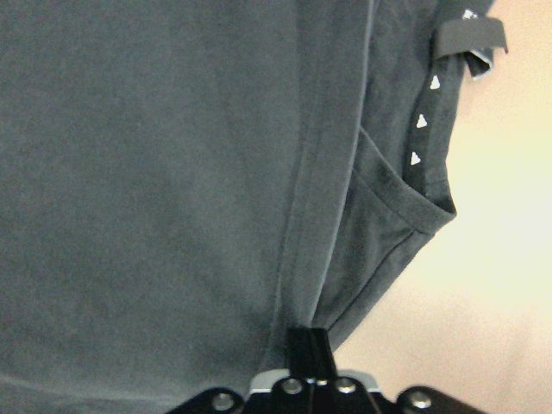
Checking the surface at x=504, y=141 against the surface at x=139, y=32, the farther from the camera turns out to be the surface at x=504, y=141.
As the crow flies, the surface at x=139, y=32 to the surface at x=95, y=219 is 8.4 cm.
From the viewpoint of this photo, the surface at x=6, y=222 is 16.6 cm away.
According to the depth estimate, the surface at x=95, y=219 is 17.2 cm from the camera.
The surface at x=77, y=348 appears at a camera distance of 16.9 cm.
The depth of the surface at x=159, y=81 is 17.5 cm.
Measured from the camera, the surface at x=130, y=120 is 17.4 cm away.
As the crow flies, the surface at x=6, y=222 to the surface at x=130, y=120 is 6.7 cm.
